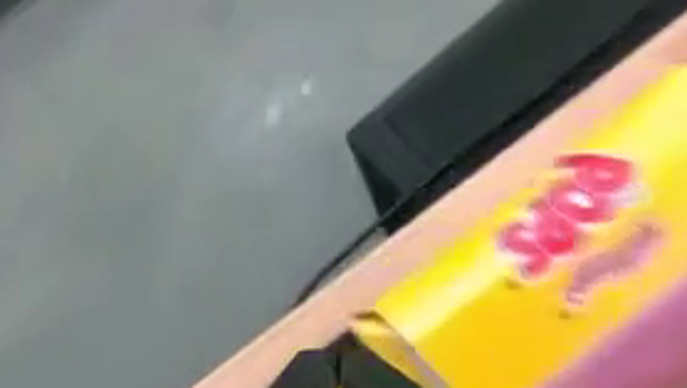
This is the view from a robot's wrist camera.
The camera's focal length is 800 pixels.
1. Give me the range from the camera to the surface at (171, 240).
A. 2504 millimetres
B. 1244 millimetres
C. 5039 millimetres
B
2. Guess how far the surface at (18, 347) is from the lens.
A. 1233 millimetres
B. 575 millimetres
A
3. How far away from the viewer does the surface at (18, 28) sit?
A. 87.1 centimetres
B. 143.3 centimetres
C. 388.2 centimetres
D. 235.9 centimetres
B
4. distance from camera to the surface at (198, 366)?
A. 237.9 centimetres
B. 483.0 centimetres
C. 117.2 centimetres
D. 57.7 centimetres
C
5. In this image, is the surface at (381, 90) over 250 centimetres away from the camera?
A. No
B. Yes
A
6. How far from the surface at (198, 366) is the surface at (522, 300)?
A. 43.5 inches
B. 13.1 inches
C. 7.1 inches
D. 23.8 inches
A
